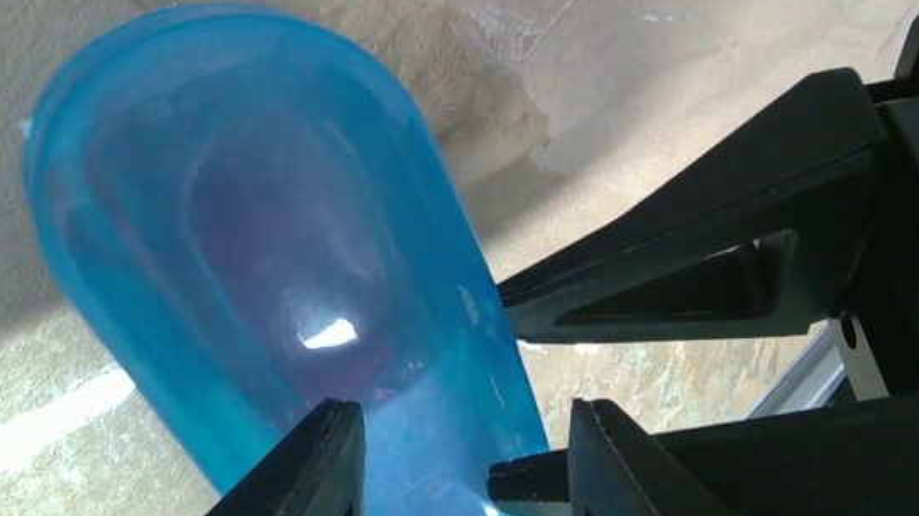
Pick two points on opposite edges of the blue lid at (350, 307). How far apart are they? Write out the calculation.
Actual size: about 6.8 cm
Edge pixels: (144, 395), (479, 253)
Size in the image = sqrt((479 - 144)^2 + (395 - 253)^2) = 364 px
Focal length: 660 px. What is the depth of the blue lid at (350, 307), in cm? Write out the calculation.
Distance from the camera = focal length * actual size / size in the image = 660 * 6.8 / 364 = 12.3 cm
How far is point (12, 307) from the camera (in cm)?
10.6
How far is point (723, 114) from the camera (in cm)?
21.7
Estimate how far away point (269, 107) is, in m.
0.118
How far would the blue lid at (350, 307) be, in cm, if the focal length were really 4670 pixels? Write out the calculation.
Distance from the camera = focal length * actual size / size in the image = 4670 * 6.8 / 364 = 87.2 cm
